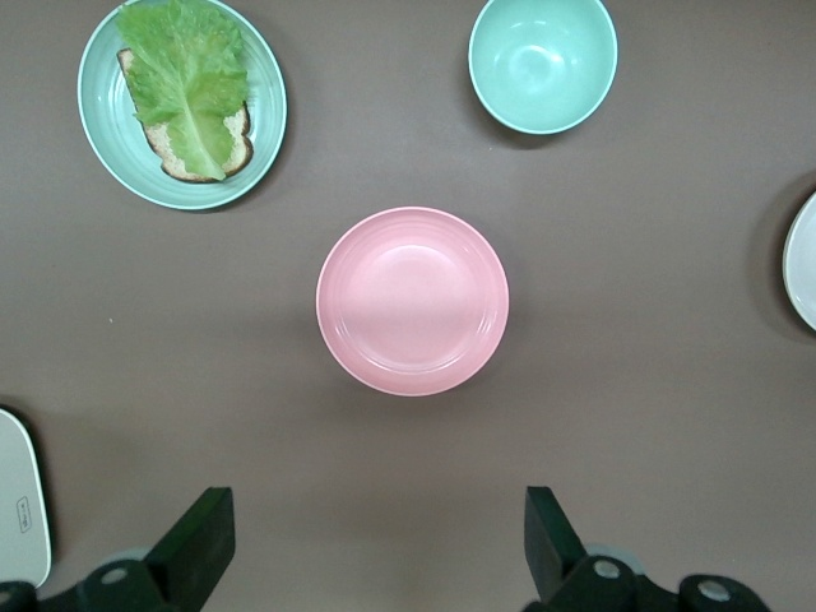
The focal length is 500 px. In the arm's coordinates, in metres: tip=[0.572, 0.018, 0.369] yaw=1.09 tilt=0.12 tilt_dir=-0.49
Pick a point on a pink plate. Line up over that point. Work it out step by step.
Pink plate: at (412, 286)
Spot straight below the gripper: (402, 298)
Offset right in the picture ≈ 0.011 m
Offset up in the picture ≈ 0.012 m
Picture right, in the arm's axes = (cos(yaw), sin(yaw)) = (cos(1.09), sin(1.09)) = (0.462, 0.887)
Picture up, in the arm's axes = (-sin(yaw), cos(yaw)) = (-0.887, 0.462)
Move = offset right * picture right + offset up * picture up = 0.011 * (0.462, 0.887) + 0.012 * (-0.887, 0.462) = (-0.006, 0.015) m
Target = tip + move = (0.572, 0.018) + (-0.006, 0.015) = (0.566, 0.033) m
Distance to move = sqrt((-0.006)^2 + 0.015^2) = 0.016 m
Lined up already (within 0.02 m)? 0.016 < 0.02, so yes
